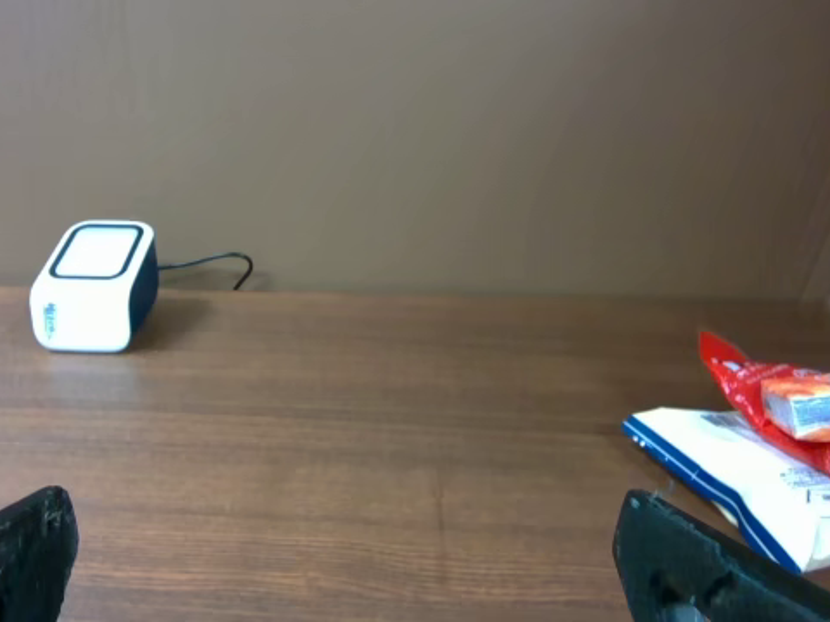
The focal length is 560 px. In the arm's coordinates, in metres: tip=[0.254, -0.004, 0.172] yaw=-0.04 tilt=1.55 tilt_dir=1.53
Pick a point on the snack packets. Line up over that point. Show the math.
Snack packets: at (799, 451)
Spot straight below the gripper: below the picture
Offset right in the picture ≈ 0.261 m
Offset up in the picture ≈ 0.183 m
Picture right, in the arm's axes = (cos(yaw), sin(yaw)) = (cos(-0.04), sin(-0.04)) = (0.999, -0.040)
Picture up, in the arm's axes = (-sin(yaw), cos(yaw)) = (0.040, 0.999)
Move = offset right × picture right + offset up × picture up = 0.261 × (0.999, -0.040) + 0.183 × (0.040, 0.999) = (0.268, 0.172) m
Target = tip + move = (0.254, -0.004) + (0.268, 0.172) = (0.522, 0.168) m
Distance to move = √(0.268² + 0.172²) = 0.318 m
Lined up before moving (within 0.02 m)? 0.318 ≥ 0.02, so no
